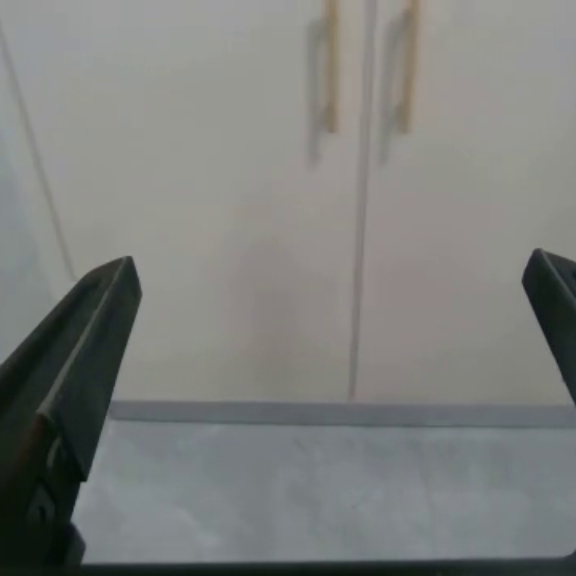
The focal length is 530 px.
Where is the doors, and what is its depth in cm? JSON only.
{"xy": [264, 208], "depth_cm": 68.0}
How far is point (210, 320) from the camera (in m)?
0.785
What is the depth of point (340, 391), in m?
0.861
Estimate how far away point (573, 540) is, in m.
0.777
